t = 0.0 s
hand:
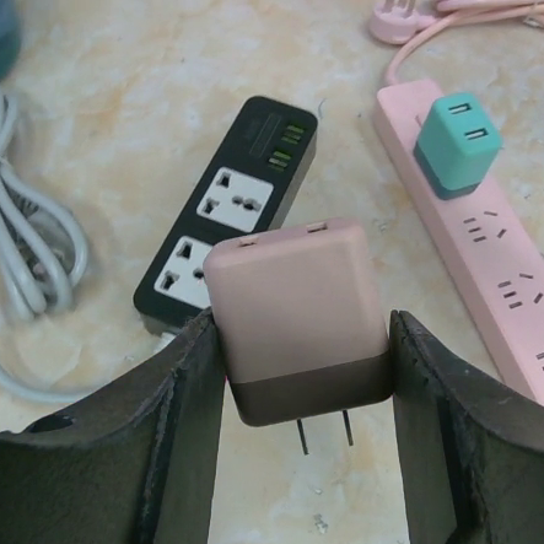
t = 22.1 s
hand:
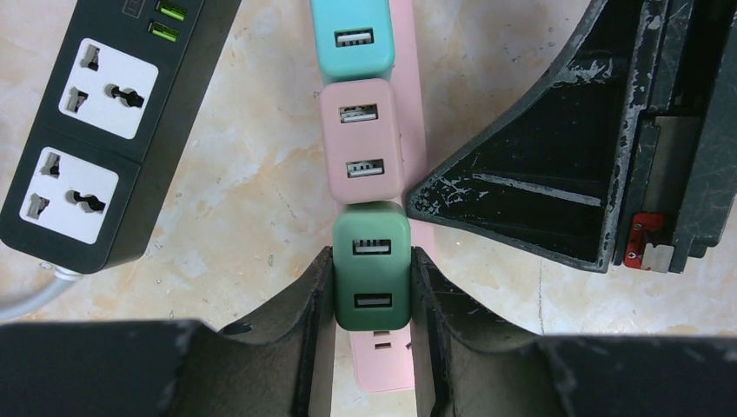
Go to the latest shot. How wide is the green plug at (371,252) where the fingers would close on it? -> About 2.4cm across.
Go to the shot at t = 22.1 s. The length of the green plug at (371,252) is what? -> 4.2cm end to end.
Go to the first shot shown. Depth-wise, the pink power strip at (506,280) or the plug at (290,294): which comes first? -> The plug is closest.
